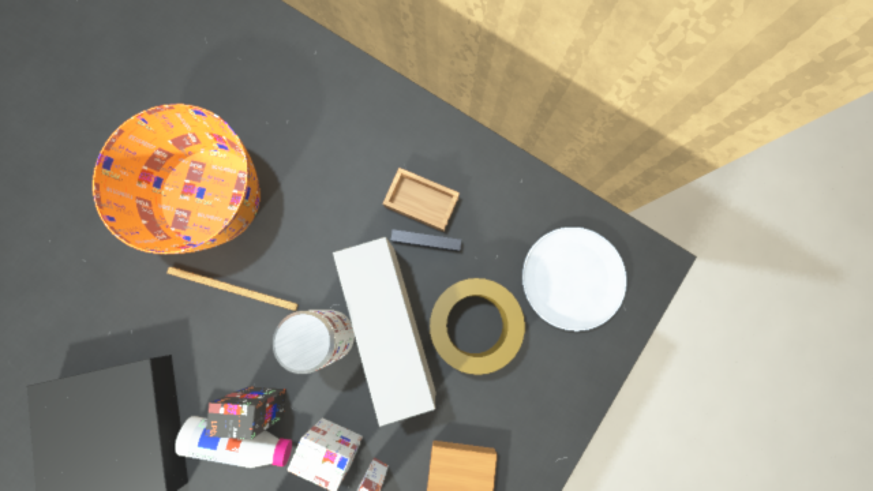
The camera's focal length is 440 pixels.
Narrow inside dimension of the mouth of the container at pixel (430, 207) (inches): 1.7
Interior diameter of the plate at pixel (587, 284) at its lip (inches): 5.2
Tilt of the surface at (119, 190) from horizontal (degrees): 78
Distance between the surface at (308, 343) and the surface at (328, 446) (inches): 4.9
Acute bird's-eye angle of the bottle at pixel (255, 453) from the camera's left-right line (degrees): 10
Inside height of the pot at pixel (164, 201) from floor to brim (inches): 3.6
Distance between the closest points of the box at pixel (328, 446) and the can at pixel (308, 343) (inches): 2.8
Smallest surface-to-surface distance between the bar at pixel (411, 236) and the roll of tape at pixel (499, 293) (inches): 1.6
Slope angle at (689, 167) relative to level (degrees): 90
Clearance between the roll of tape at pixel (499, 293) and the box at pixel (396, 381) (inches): 0.6
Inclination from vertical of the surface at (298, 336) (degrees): 90
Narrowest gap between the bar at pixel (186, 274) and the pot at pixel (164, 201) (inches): 1.4
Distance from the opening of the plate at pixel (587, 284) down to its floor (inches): 0.5
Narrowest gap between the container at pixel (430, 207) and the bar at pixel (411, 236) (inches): 0.4
